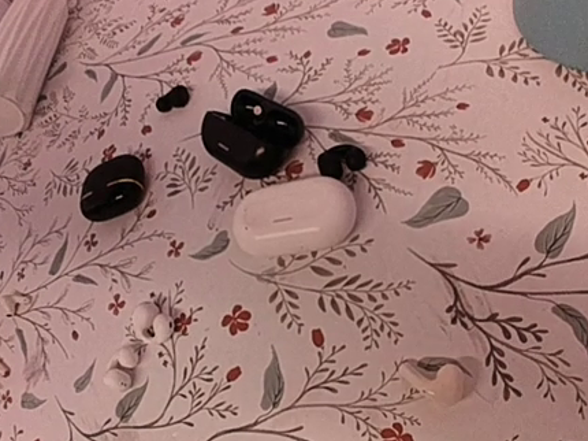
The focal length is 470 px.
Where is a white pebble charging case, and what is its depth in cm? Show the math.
Position in the image: (296, 217)
Edge pixels: (232, 230), (356, 205)
Apparent size = √((356 - 232)² + (230 - 205)²) = 126 px
True size ≈ 6.5 cm
Depth = focal length × true size / apparent size = 470 × 6.5 / 126 = 24.2 cm
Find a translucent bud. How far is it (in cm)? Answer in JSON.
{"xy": [439, 381], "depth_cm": 18.7}
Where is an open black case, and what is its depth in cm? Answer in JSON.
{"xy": [250, 132], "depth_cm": 26.1}
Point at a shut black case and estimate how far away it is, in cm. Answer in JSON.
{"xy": [112, 186], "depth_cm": 29.0}
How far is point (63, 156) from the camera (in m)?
0.367
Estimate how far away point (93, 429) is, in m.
0.257
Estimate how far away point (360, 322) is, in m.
0.224
